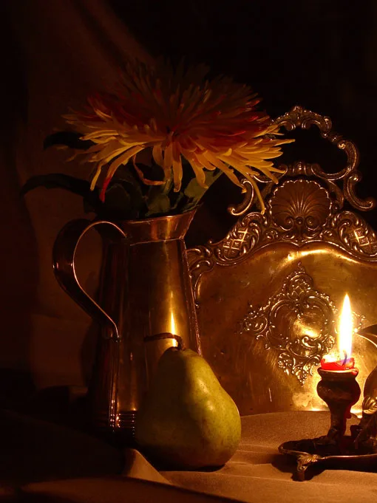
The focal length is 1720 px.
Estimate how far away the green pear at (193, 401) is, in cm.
120.2
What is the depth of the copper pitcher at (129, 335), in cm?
126.6
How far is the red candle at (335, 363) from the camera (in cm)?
120.8
